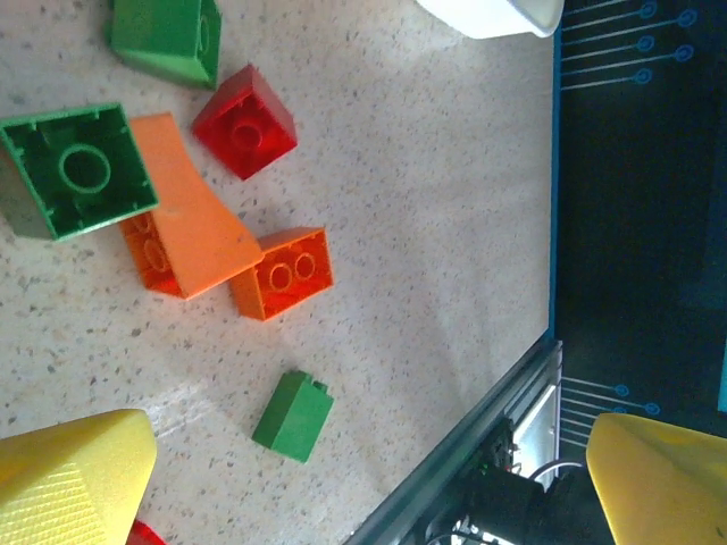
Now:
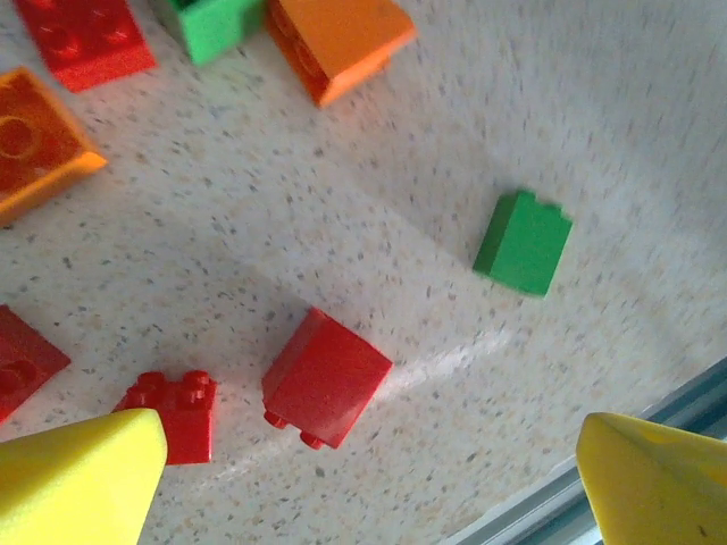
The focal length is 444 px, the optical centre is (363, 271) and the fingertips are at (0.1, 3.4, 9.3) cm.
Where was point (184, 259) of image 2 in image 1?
out of view
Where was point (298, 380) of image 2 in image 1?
out of view
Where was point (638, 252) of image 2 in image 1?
[365, 412]
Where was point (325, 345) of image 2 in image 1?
out of view
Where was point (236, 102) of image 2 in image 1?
[56, 274]
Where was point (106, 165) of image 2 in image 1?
out of view
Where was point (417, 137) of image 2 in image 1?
[230, 322]
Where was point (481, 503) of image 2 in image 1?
out of view
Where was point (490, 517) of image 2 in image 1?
out of view
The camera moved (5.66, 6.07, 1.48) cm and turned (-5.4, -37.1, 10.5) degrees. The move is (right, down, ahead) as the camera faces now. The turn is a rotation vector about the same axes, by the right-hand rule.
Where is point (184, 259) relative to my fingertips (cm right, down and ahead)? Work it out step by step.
Match in image 1: out of view, so can't triangulate
Depth by eye ~ 17.3 cm
Right of the camera = (x - centre x) * depth / focal length = (184 - 363) * 17.3 / 444 = -7.0 cm
Down from the camera = (y - centre y) * depth / focal length = (259 - 271) * 17.3 / 444 = -0.5 cm
Offset = (right, down, depth) - fingertips = (-7.0, -0.5, 17.3) - (0.1, 3.4, 9.3) = (-7.1, -3.9, 8.0) cm
Between the fingers? no
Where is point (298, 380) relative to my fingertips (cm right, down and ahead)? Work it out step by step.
Match in image 1: out of view, so can't triangulate
Depth by eye ~ 15.6 cm
Right of the camera = (x - centre x) * depth / focal length = (298 - 363) * 15.6 / 444 = -2.3 cm
Down from the camera = (y - centre y) * depth / focal length = (380 - 271) * 15.6 / 444 = 3.8 cm
Offset = (right, down, depth) - fingertips = (-2.3, 3.8, 15.6) - (0.1, 3.4, 9.3) = (-2.4, 0.4, 6.3) cm
Between the fingers? no
